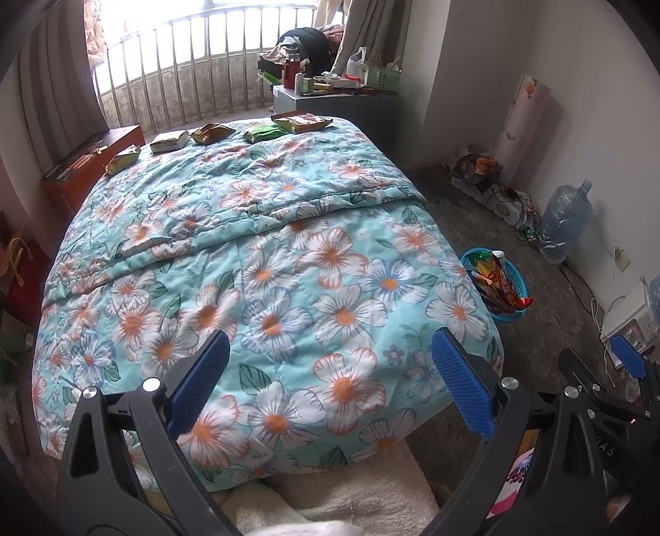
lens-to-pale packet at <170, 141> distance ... 38.6 cm.
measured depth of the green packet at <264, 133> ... 41.5 cm.
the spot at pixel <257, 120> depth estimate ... 49.0 cm.
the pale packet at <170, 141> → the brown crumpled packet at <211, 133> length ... 8.9 cm.
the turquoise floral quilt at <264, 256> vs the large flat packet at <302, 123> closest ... The turquoise floral quilt.
